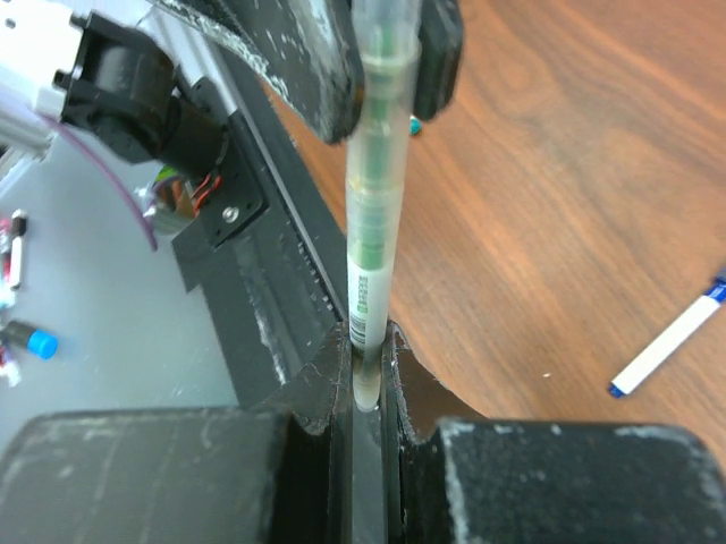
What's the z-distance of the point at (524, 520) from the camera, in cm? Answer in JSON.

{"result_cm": 2.9}

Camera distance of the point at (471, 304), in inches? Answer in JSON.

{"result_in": 11.8}

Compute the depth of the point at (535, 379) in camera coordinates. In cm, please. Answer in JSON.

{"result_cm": 27.0}

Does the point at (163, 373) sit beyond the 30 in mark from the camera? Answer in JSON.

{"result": false}

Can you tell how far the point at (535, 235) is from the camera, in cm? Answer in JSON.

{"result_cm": 29.0}

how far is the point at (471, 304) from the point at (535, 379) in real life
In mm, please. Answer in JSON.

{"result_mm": 62}

